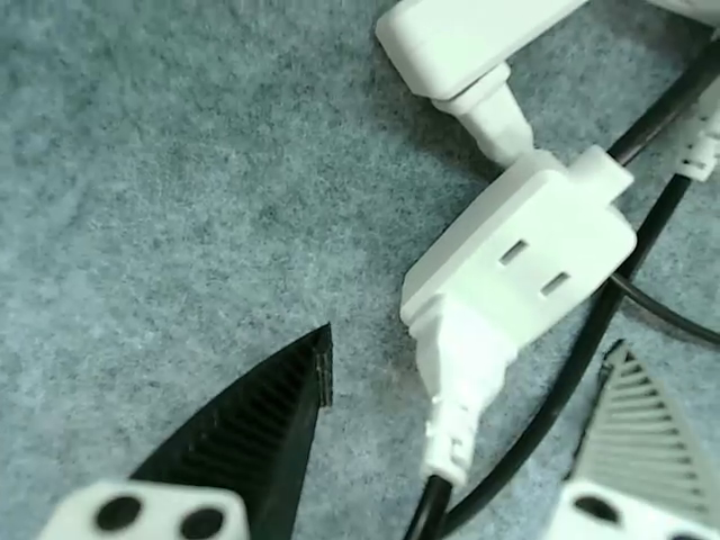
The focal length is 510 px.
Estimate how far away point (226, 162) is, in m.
0.124
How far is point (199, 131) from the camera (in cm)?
12.2
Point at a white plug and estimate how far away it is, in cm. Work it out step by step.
Pixel: (543, 236)
Edge pixels: (427, 389), (600, 149)
Span in pixels = sqrt((600 - 427)^2 + (389 - 149)^2) = 296 px
Physical span: about 6.0 cm
Depth = focal length * physical span / span in pixels = 510 * 6.0 / 296 = 10.3 cm
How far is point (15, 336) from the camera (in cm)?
12.8
